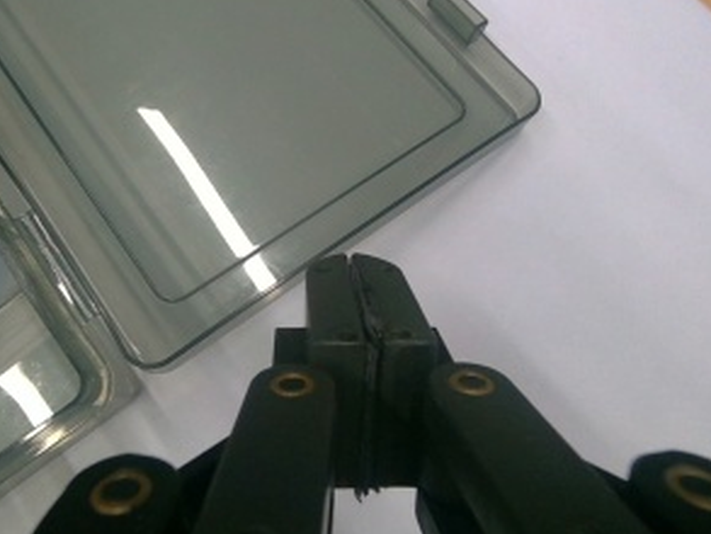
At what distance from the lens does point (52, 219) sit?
15.0 centimetres

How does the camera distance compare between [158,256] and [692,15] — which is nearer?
[158,256]

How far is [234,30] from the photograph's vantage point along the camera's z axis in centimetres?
17.0

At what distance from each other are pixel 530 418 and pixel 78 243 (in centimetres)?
13.5

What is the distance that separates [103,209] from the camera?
0.15 m

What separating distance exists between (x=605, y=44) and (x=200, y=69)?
131mm

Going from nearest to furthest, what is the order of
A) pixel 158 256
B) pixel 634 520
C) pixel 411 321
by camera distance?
pixel 634 520, pixel 411 321, pixel 158 256

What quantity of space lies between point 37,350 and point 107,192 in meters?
0.05

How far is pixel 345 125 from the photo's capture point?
164 millimetres

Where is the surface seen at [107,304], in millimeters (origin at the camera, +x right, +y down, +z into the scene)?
(-72, 11, 146)

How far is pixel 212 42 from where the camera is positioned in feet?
0.55

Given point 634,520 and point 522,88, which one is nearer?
point 634,520

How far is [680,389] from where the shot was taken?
0.15m

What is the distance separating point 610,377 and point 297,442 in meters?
0.12

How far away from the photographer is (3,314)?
14.2cm

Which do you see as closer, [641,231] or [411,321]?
[411,321]

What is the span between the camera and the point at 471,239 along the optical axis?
0.520 ft

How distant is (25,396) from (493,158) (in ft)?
0.50

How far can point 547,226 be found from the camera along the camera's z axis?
161 millimetres

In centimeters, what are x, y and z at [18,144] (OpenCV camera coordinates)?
(-10.6, -3.9, 15.5)

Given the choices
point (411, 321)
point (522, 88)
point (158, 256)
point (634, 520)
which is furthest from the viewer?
point (522, 88)

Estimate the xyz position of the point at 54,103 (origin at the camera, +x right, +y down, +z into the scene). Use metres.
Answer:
(-0.096, -0.052, 0.159)

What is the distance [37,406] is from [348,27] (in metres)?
0.15
